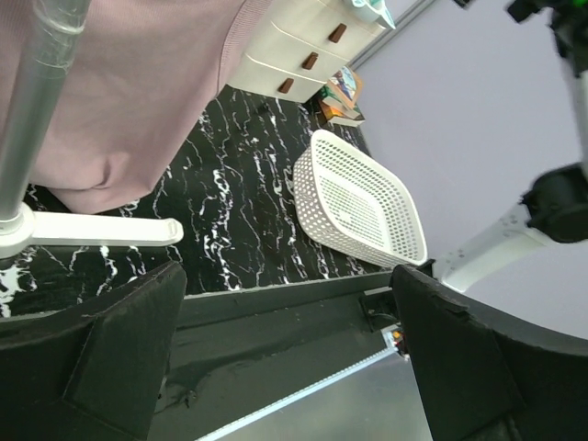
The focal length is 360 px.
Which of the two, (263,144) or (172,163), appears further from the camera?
(263,144)

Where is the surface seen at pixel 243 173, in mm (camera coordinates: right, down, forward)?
(-92, -89, 628)

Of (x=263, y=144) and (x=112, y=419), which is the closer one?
(x=112, y=419)

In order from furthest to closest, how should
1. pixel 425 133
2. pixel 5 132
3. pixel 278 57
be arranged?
pixel 425 133, pixel 278 57, pixel 5 132

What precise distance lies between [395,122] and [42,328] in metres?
1.13

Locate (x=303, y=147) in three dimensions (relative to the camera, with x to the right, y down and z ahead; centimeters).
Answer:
(1.8, -17.2, 80.6)

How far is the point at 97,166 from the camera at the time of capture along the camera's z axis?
39.1cm

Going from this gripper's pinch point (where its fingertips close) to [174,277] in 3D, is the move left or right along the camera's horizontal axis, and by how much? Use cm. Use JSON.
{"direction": "left", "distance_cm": 4.3}

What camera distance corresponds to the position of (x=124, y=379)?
0.311 feet

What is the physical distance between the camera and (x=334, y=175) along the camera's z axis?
0.82 m

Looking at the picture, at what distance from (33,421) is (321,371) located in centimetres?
53.1

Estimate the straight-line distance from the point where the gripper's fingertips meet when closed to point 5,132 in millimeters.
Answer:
235

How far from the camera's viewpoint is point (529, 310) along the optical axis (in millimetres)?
860

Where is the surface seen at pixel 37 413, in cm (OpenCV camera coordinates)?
(-4.7, 3.5, 6.5)

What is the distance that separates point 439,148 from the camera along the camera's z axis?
1006 mm

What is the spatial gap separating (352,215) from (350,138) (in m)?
0.29

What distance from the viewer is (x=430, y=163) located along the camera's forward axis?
3.352 ft

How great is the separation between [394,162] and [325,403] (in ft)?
2.53

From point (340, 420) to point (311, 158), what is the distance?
42.9 cm

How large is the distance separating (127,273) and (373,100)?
3.187ft

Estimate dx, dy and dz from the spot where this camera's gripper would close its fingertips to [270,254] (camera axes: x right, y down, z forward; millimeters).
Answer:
(-39, 30, 441)

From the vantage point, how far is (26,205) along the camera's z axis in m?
0.35

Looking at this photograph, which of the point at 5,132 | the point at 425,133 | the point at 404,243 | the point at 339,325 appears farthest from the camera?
the point at 425,133

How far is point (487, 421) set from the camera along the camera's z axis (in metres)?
0.08

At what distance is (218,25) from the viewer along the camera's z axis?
29.2cm

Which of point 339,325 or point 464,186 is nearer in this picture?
point 339,325

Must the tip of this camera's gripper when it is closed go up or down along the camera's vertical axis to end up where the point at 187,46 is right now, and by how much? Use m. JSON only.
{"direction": "up", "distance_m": 0.170}
